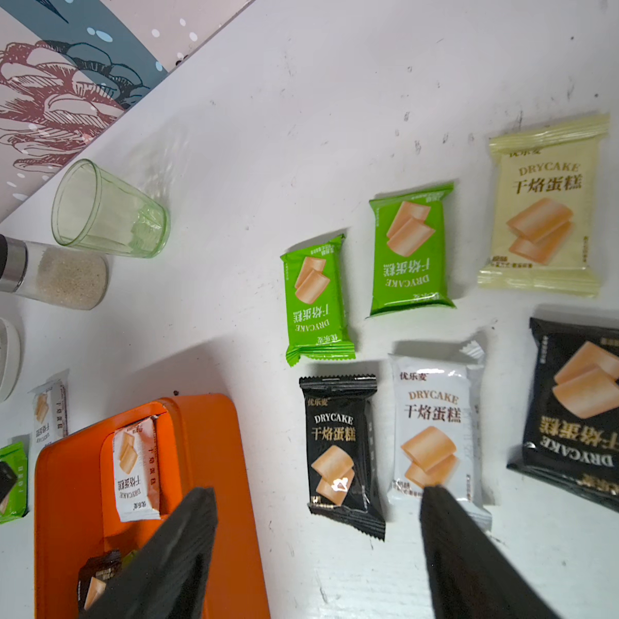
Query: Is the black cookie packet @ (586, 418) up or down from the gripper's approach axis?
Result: Down
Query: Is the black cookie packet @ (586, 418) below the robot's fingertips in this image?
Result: No
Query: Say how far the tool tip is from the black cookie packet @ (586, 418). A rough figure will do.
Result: 14 centimeters
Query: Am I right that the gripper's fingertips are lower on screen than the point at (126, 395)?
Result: Yes
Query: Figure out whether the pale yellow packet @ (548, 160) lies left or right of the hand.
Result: Right
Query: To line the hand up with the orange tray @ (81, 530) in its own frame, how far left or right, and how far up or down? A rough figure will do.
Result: Left by 21 centimeters; down by 23 centimeters
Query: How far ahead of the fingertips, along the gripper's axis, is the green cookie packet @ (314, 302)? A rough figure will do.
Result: 16 centimeters
